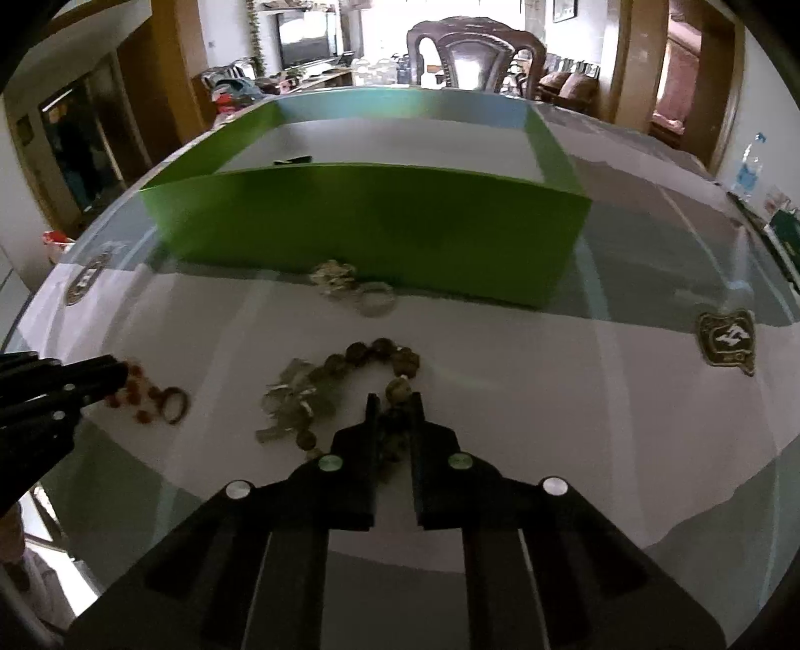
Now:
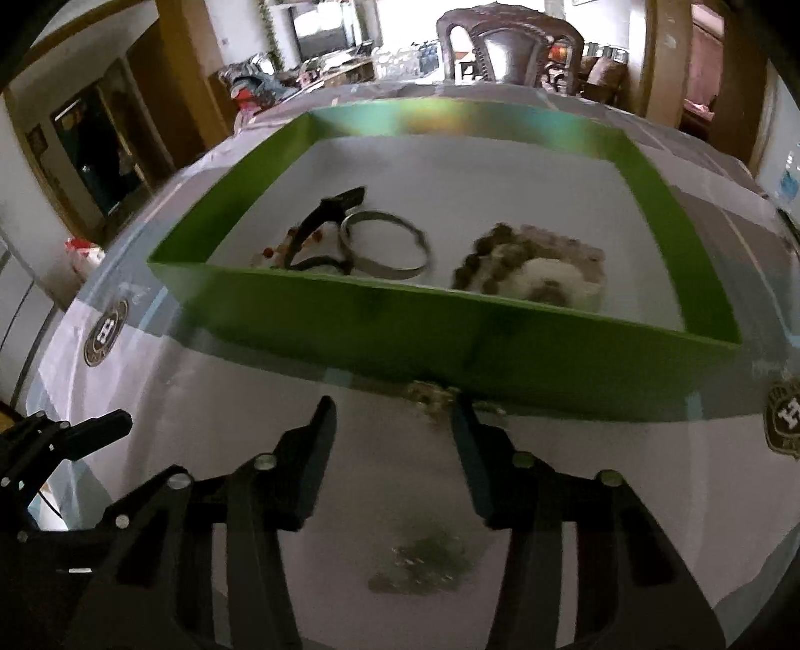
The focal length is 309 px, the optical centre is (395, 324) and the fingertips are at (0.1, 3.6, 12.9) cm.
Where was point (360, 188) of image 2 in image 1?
[308, 156]
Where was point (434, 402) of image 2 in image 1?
[333, 278]
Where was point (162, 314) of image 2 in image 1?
[139, 255]
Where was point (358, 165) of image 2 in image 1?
[314, 142]
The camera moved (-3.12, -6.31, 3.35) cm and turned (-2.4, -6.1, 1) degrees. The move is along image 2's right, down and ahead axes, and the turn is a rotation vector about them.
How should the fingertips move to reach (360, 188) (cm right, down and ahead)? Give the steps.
Match in image 1: (308, 156)
Lens distortion: too large to triangulate
Depth ~ 21.9 cm
Right of the camera ~ -2.7 cm
Down from the camera ~ -10.4 cm
From the fingertips = (right, down, depth) - fingertips = (-2.7, -10.4, 21.9) - (0.1, 3.6, 12.9) = (-2.8, -14.0, 9.0) cm
Is that point where the fingertips would close? no
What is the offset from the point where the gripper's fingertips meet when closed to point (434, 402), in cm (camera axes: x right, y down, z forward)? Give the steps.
Match in image 1: (333, 278)
Lens distortion: small
With the camera's turn undone = (333, 278) rotated by (2.4, 6.1, -1) degrees = (365, 266)
Disparity in y = 266 - 402 = -136 px
Pixels from centre = 266 - 324 = -58 px
Depth = (focal length * move down - pixels from centre * move ahead) / disparity = (309 * (-6.31) - (-58) * 3.35) / (-136) = (-1949.79 - (-194.3)) / (-136) = -1755.49 / (-136) = 12.9 cm
Right of the camera = (x - centre x) * depth / focal length = (434 - 395) * 12.9 / 309 = 1.6 cm
Down from the camera = (y - centre y) * depth / focal length = (402 - 324) * 12.9 / 309 = 3.3 cm
From the fingertips = (right, down, depth) - fingertips = (1.6, 3.3, 12.9) - (0.1, 3.6, 12.9) = (1.5, -0.3, 0.0) cm
Is that point where the fingertips would close? yes
